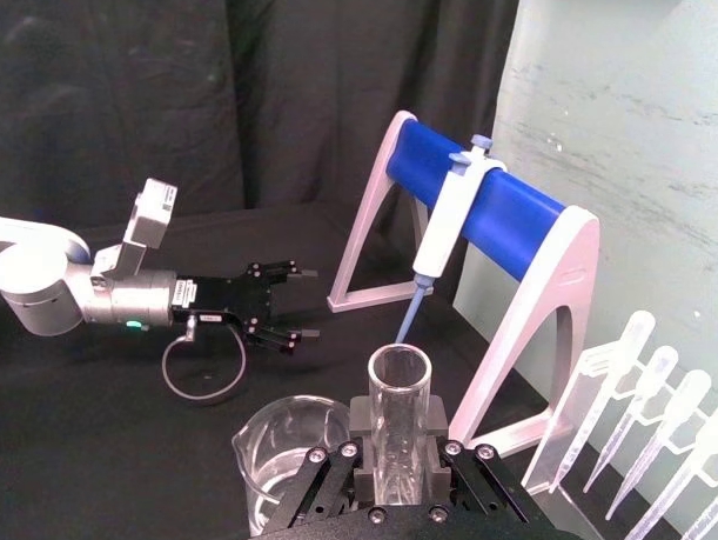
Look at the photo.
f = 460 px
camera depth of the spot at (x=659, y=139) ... 65cm
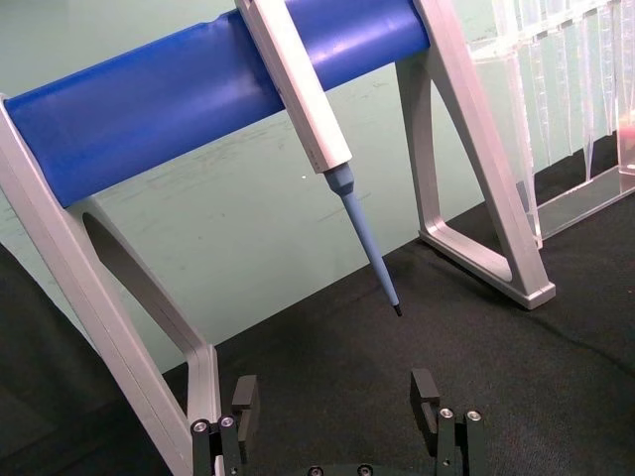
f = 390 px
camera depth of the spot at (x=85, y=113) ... 23cm
